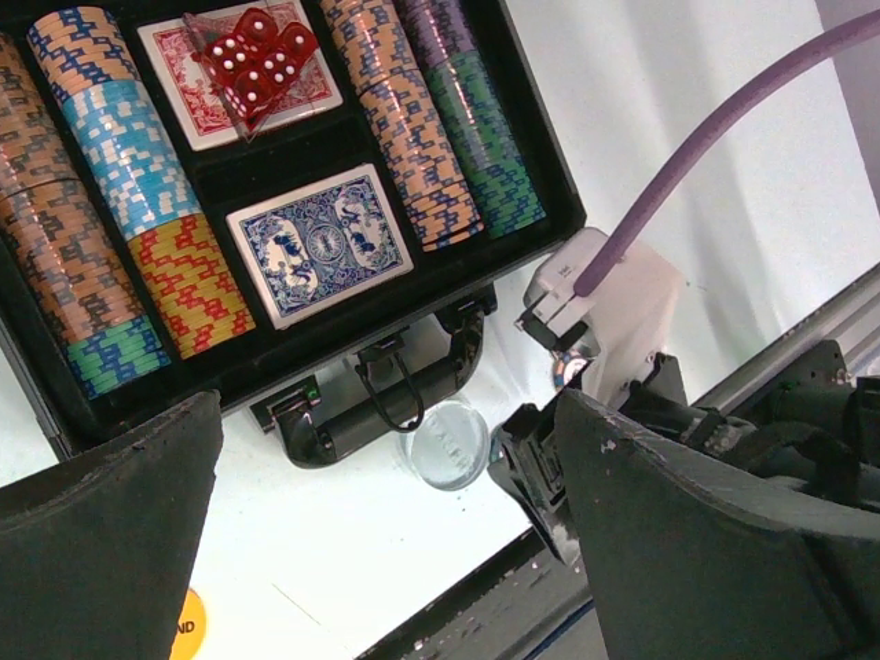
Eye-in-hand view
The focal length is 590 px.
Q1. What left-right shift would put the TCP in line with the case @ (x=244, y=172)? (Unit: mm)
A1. left: 77mm

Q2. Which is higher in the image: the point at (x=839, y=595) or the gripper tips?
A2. the gripper tips

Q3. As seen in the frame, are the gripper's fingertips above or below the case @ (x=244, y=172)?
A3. below

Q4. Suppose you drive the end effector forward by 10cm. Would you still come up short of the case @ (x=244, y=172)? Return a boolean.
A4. true

